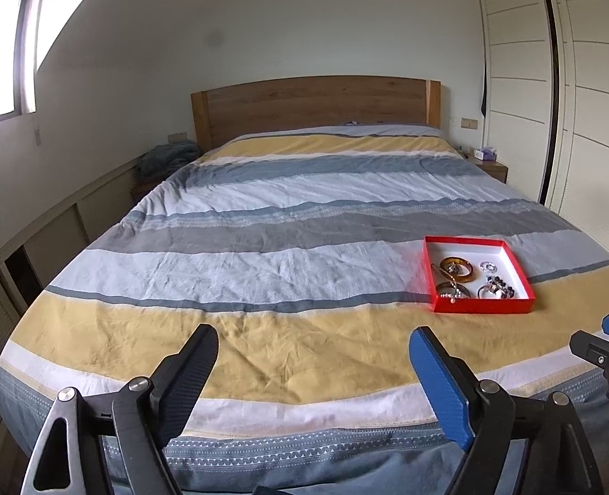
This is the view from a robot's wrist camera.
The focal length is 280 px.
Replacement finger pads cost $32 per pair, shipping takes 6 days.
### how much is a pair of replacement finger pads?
$32 per pair

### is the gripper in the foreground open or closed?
It's open, with the two fingers spread well apart.

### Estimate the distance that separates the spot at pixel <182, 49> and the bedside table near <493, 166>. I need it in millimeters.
2481 mm

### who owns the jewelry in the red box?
Can't tell from the photo.

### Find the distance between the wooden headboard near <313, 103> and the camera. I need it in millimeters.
1775 mm

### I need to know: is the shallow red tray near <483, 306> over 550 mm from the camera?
no

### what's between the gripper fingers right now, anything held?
Nothing is being held between the fingers.

